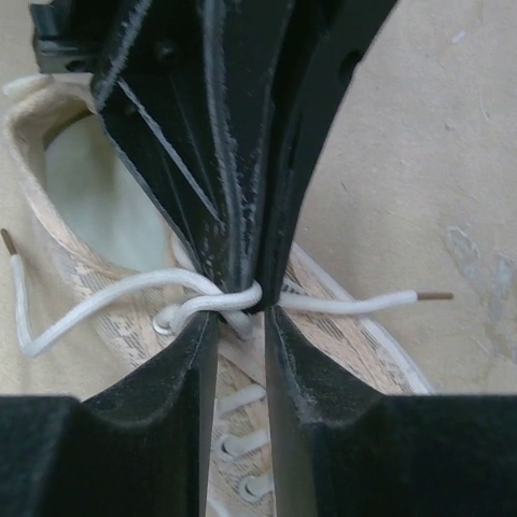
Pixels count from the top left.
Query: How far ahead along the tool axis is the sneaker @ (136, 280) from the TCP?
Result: 0.3 inches
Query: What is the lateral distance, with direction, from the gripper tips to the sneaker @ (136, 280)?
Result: 1.3 inches left
